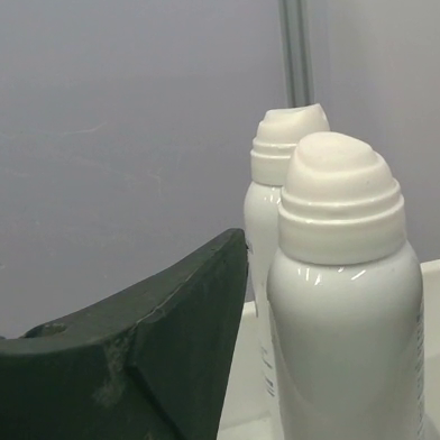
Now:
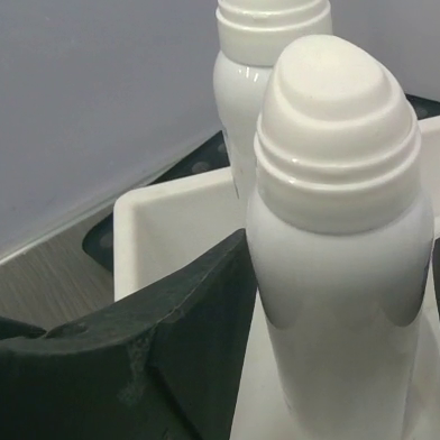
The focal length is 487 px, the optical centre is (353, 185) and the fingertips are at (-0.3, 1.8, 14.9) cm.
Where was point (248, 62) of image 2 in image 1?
[273, 183]
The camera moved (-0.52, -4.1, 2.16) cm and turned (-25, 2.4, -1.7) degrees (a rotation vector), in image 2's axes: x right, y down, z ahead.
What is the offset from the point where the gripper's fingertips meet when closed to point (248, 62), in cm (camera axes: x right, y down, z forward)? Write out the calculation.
In image 1: (273, 183)
Lens distortion: small
Corrected for the turn = (273, 183) rotated by (25, -2.4, 1.7) degrees = (245, -49)
Parallax in y = -49 − 62 = -111 px
Pixels from centre = -49 − 185 = -234 px
Depth = (focal length × move down − pixels from centre × move ahead) / parallax = (487 × (-4.1) − (-234) × 2.16) / (-111) = (-1996.7 − (-505.44)) / (-111) = -1491.26 / (-111) = 13.4 cm
Right of the camera = (x − centre x) × depth / focal length = (248 − 353) × 13.4 / 487 = -2.9 cm
Down from the camera = (y − centre y) × depth / focal length = (62 − 185) × 13.4 / 487 = -3.4 cm
Offset = (right, down, depth) − fingertips = (-2.9, -3.4, 13.4) − (-0.3, 1.8, 14.9) = (-2.6, -5.2, -1.5) cm
Between the fingers? no
